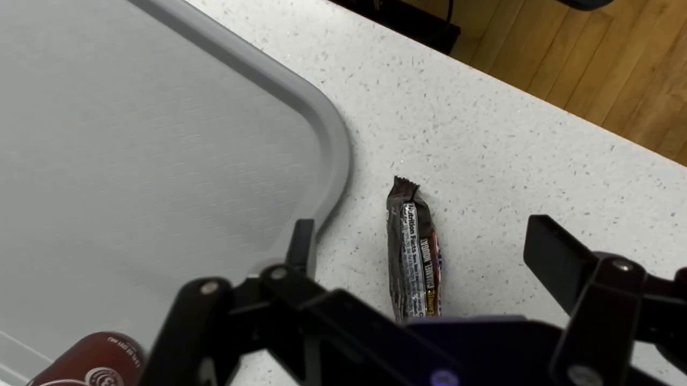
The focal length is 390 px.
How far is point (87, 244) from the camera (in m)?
0.285
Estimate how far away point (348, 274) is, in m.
0.284
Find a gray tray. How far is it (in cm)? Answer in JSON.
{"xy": [161, 133], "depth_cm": 26.9}
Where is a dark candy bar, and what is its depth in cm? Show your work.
Position in the image: (413, 252)
Edge pixels: (387, 249), (439, 248)
Apparent size = sqrt((439 - 387)^2 + (249 - 248)^2) = 52 px
Real size: about 3.4 cm
Depth = focal length * real size / apparent size = 390 * 3.4 / 52 = 25.5 cm
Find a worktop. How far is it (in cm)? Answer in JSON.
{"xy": [499, 161], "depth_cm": 26.7}
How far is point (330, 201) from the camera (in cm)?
25.8
